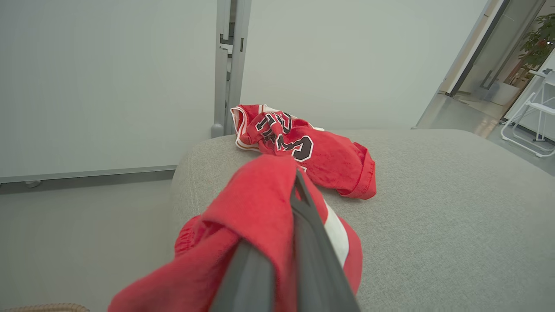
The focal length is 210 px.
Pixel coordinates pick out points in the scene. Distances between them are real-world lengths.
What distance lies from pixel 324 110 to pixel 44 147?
836 mm

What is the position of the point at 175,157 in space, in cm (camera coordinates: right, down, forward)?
(-32.8, 0.8, 68.7)

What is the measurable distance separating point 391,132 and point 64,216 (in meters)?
0.91

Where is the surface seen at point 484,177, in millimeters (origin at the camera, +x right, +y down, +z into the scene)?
(447, 47, 440)

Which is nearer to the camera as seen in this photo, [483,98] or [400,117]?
[400,117]

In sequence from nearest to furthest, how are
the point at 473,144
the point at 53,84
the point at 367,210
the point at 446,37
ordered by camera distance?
the point at 367,210 < the point at 53,84 < the point at 473,144 < the point at 446,37

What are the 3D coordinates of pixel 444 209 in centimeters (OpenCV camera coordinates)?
(26.6, 8.5, 33.0)

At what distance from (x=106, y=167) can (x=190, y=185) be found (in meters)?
0.48

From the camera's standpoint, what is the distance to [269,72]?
63.4 cm

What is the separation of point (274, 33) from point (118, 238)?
2.219ft

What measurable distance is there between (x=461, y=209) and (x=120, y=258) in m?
0.71

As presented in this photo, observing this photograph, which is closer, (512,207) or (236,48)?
(512,207)

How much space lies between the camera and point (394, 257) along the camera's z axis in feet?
0.80

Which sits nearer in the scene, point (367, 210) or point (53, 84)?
point (367, 210)

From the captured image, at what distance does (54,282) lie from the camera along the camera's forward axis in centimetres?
42.4

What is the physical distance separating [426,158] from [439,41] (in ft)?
1.99

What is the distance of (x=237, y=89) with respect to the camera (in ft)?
2.08

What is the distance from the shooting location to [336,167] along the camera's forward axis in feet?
0.99

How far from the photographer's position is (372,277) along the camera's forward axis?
0.22m

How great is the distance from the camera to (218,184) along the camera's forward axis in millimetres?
313

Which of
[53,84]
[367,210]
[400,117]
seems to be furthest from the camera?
[400,117]

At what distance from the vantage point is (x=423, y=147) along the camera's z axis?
0.53 metres

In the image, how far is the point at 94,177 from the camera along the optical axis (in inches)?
26.44
